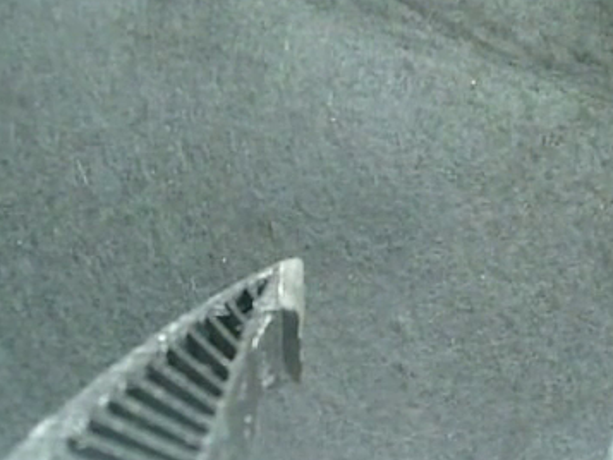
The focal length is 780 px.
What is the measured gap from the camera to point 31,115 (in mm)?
163

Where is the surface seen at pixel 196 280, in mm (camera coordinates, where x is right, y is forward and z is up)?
(-22, 157, -10)

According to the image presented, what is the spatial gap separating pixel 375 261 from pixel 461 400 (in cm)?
3.2

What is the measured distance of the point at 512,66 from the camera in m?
0.176

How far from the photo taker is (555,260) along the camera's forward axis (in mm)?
165

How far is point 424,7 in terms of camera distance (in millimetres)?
178

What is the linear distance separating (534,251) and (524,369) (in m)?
0.025

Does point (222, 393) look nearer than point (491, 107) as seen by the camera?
Yes

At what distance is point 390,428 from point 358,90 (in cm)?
7.1

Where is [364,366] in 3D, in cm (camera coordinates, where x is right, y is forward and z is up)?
(1.2, 15.6, -2.7)

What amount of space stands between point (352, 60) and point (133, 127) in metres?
0.050

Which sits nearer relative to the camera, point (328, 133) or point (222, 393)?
point (222, 393)

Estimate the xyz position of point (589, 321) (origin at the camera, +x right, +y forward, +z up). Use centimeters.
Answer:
(5.9, 16.2, -1.9)

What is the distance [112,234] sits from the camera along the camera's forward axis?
15.8cm

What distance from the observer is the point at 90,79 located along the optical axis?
0.545 feet

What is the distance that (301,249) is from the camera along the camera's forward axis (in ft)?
0.527

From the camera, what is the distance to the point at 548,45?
0.585 ft

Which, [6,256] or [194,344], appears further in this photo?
[6,256]

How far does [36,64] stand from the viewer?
0.166 m

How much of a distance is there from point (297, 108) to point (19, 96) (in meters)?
0.057
